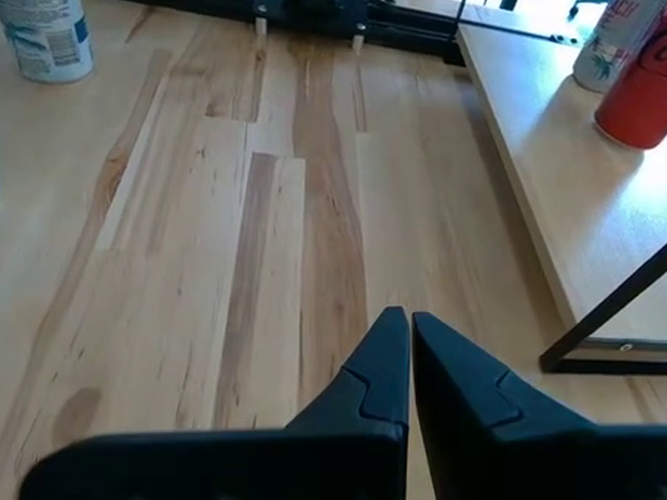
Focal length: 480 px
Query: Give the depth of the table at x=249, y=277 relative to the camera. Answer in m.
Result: ~0.321 m
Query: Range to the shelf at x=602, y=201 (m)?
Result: ~0.362 m
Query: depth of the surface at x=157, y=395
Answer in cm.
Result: ~26.2 cm
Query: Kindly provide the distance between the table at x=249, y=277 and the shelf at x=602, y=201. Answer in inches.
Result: ~10.9 in
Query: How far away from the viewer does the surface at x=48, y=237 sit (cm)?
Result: ~31.6 cm
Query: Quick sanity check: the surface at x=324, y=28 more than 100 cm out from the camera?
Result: no
